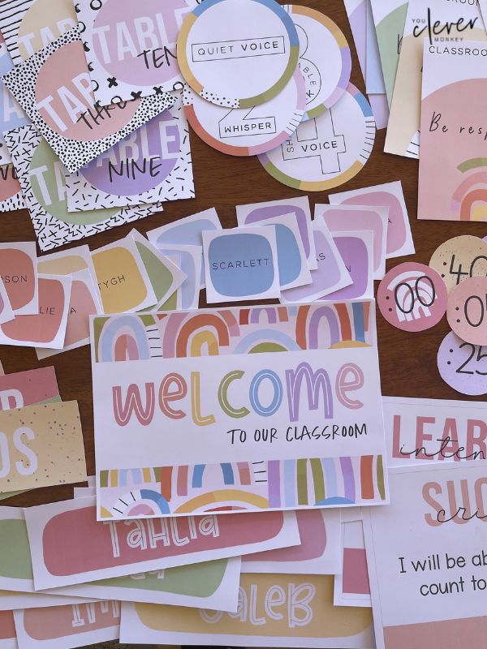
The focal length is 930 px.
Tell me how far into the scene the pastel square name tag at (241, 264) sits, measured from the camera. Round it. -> Depth: 36 inches.
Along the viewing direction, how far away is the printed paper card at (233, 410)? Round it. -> Approximately 36 inches.
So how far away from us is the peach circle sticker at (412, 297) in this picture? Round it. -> It's about 37 inches away.
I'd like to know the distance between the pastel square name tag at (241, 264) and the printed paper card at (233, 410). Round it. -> It comes to 6 inches.
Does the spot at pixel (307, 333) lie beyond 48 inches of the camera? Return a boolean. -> False
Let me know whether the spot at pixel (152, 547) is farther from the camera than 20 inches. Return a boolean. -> True
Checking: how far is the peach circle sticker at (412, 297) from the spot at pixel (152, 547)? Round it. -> Roughly 14 inches.
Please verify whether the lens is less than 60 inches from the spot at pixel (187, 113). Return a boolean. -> True
